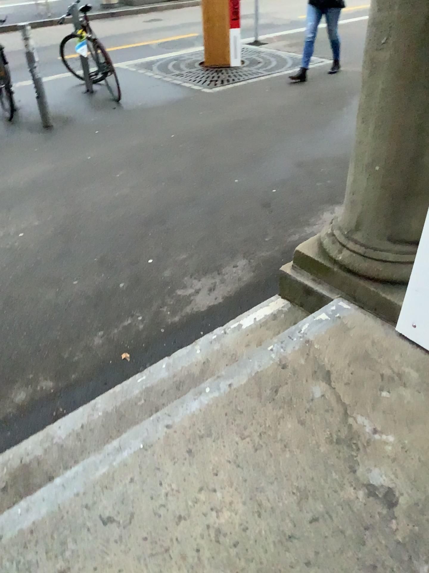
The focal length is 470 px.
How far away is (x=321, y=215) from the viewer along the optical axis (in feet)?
10.1

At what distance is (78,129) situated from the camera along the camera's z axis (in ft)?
16.2

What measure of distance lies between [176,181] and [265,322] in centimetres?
188

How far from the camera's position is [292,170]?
3727mm

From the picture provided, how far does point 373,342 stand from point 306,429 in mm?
485

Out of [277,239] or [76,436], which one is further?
[277,239]

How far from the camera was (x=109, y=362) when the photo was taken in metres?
2.06

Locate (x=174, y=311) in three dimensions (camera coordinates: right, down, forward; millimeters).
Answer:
(-195, 153, 2346)

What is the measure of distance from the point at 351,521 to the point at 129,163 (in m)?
3.41

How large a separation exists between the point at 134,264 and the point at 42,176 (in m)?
1.69

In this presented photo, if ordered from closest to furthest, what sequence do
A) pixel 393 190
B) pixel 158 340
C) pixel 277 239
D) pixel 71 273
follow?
pixel 393 190
pixel 158 340
pixel 71 273
pixel 277 239

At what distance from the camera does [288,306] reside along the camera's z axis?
2230mm

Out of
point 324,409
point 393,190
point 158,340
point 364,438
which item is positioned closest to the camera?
point 364,438

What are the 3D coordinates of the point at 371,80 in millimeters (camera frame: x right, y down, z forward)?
(526, -667, 1580)

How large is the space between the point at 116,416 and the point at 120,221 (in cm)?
167

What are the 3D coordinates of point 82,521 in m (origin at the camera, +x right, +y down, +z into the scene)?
(-0.36, 0.66, 1.30)

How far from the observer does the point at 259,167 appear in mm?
3807

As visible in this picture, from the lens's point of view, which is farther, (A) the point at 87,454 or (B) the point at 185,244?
(B) the point at 185,244

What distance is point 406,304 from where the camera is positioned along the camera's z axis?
173 centimetres

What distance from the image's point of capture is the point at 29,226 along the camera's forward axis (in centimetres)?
318

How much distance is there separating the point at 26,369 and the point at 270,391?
1.10 metres

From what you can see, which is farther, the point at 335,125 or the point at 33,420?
the point at 335,125

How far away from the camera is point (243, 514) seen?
1.28 meters
